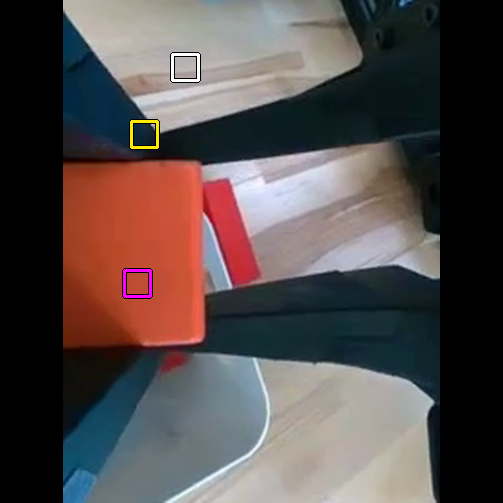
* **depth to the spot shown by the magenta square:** 9.5 cm.
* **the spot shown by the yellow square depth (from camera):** 9.4 cm.
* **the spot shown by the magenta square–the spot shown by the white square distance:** 36.7 cm.
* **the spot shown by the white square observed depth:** 43.0 cm.
